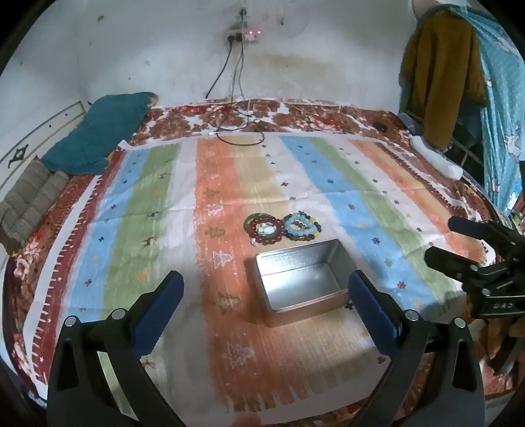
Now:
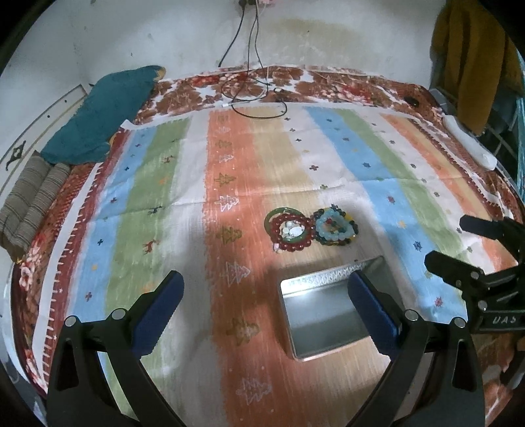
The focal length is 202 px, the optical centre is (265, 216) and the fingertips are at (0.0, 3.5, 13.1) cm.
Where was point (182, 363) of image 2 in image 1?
[173, 333]
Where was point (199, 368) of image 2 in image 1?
[188, 336]
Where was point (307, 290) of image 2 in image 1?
[279, 271]
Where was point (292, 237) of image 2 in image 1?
[266, 234]
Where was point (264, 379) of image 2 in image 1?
[246, 344]
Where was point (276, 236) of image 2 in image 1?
[253, 233]
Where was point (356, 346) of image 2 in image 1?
[326, 315]
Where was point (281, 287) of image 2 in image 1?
[257, 263]
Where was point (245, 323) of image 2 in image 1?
[229, 296]
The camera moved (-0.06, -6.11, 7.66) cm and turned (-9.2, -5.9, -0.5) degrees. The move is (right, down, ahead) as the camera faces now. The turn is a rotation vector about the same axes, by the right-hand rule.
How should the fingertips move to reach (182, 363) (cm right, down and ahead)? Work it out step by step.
In image 1: (173, 333)
Lens distortion: too large to triangulate
Estimated depth: about 18.9 cm
Right of the camera: about -10.5 cm
Down from the camera: about 18.4 cm
From the fingertips = (right, down, depth) - fingertips = (-10.5, 18.4, 18.9) - (0.0, 3.5, 13.1) = (-10.5, 14.9, 5.8) cm
Would the fingertips close on that exact spot? no
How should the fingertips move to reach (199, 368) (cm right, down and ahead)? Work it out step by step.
In image 1: (188, 336)
Lens distortion: too large to triangulate
Estimated depth: about 18.7 cm
Right of the camera: about -8.2 cm
Down from the camera: about 18.6 cm
From the fingertips = (right, down, depth) - fingertips = (-8.2, 18.6, 18.7) - (0.0, 3.5, 13.1) = (-8.2, 15.1, 5.6) cm
Would the fingertips close on that exact spot? no
